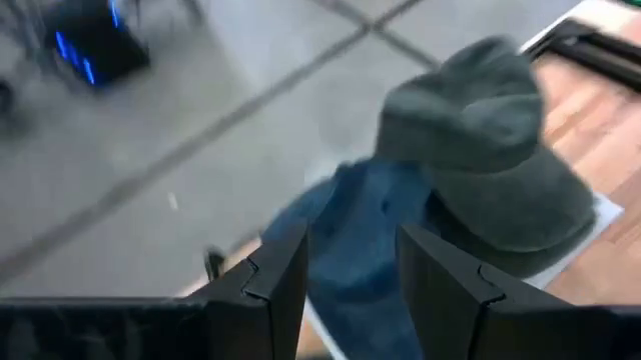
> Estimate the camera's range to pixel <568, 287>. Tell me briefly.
The distance from the camera to pixel <568, 287> is 0.422 m.
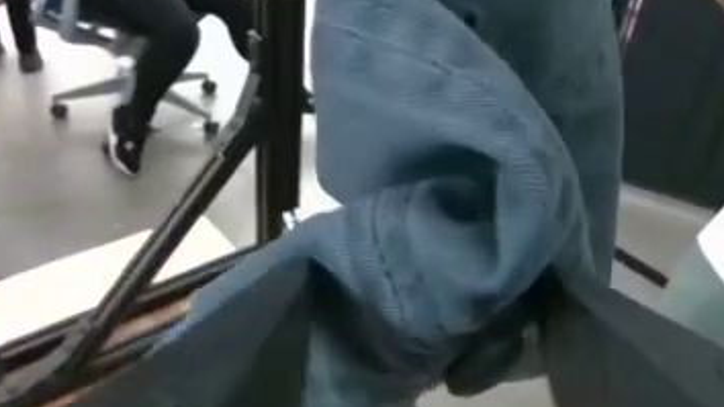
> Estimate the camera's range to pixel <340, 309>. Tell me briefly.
The distance from the camera to pixel <340, 309> is 0.111 m.
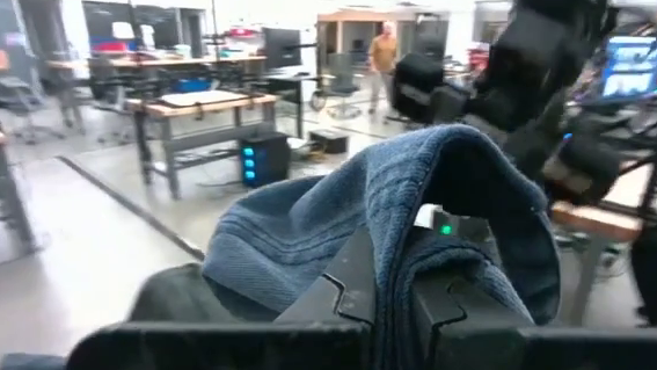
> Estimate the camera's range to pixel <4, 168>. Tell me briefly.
The distance from the camera to pixel <4, 168> is 2.567 m.
